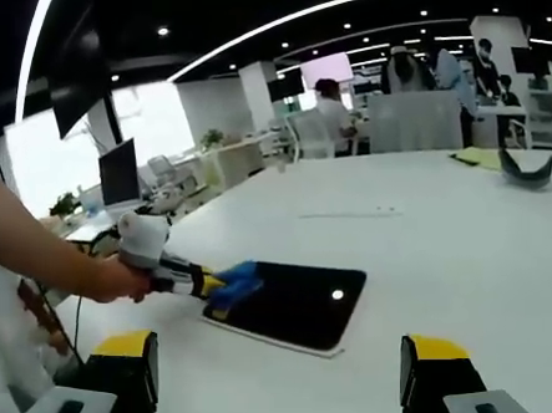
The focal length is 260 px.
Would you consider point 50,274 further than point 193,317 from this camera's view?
No

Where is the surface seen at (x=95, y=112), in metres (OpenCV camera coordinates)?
(-3.131, -1.697, 3.582)

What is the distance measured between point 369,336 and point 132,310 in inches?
17.08

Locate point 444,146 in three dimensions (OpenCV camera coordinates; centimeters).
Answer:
(75.0, -27.8, 97.8)

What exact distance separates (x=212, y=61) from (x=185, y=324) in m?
6.091

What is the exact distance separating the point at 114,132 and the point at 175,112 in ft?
15.400

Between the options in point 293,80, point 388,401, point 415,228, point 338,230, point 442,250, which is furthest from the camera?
point 293,80

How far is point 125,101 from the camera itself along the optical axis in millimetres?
4191

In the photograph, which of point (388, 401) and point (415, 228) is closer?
point (388, 401)

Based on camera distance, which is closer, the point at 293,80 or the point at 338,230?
the point at 338,230

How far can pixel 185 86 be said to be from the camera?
17.130ft

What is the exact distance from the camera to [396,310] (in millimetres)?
291

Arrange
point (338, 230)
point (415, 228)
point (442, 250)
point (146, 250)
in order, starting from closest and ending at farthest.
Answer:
point (146, 250) < point (442, 250) < point (415, 228) < point (338, 230)

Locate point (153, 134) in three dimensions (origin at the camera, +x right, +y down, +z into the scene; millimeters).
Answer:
(-2410, -1452, 4687)

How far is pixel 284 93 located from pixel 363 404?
4285 millimetres

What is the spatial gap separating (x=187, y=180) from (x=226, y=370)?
446.3 cm

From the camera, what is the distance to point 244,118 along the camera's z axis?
6490 mm

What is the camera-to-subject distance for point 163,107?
4850 mm

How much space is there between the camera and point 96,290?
0.937ft

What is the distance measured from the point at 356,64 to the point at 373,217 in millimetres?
6448

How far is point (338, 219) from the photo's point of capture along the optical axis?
23.02 inches

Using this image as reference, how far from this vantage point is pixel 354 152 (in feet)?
7.720

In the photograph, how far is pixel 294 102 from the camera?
415.7 centimetres
